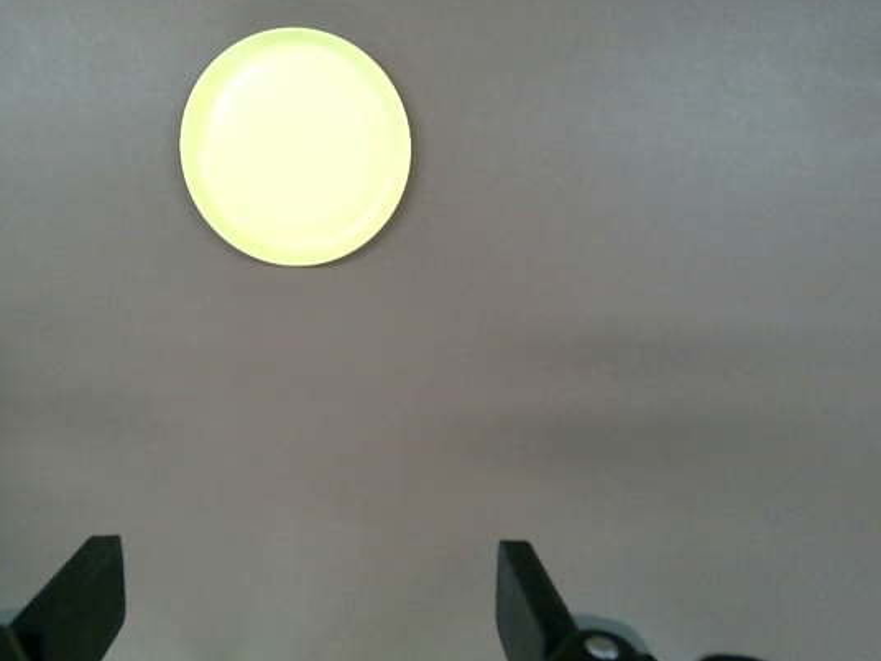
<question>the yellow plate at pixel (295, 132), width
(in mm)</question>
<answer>186mm</answer>
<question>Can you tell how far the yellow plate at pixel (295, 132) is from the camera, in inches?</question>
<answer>20.4in</answer>
